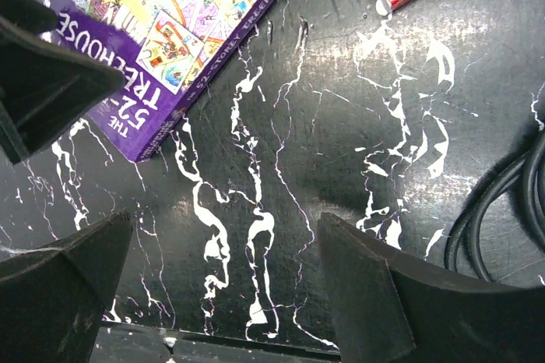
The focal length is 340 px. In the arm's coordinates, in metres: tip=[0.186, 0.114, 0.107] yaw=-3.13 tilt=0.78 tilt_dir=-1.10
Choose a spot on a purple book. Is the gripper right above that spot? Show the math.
Purple book: at (166, 33)
Spot straight below the gripper: (281, 180)
Offset right in the image ≈ -0.072 m
Offset up in the image ≈ 0.098 m
Image right, in the arm's axes = (cos(yaw), sin(yaw)) = (cos(-3.13), sin(-3.13)) = (-1.000, -0.012)
Image up, in the arm's axes = (-sin(yaw), cos(yaw)) = (0.012, -1.000)
Move = offset right · image right + offset up · image up = -0.072 · (-1.000, -0.012) + 0.098 · (0.012, -1.000) = (0.073, -0.097) m
Target = tip + move = (0.186, 0.114) + (0.073, -0.097) = (0.259, 0.017) m
Length of the move = √(0.073² + (-0.097)²) = 0.121 m
Lined up (within 0.02 m)? 0.121 ≥ 0.02, so no
